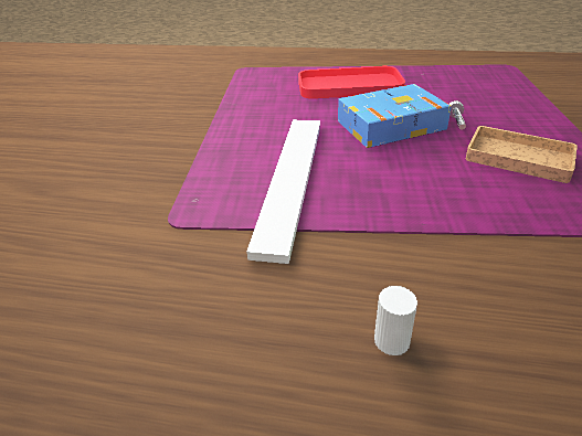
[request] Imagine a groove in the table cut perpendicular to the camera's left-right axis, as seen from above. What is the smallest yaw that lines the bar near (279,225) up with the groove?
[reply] Roughly 11 degrees
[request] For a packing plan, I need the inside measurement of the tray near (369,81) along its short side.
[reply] Roughly 2 inches
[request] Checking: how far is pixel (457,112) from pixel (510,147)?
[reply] Roughly 2 inches
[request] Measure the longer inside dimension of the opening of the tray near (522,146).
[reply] Roughly 3 inches
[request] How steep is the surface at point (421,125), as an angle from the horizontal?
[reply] Roughly 90 degrees
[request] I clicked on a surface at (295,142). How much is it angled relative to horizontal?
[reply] Roughly 0 degrees
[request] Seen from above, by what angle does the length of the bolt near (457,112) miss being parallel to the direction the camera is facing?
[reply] Roughly 8 degrees
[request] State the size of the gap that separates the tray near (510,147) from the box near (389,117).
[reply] Roughly 1 inch
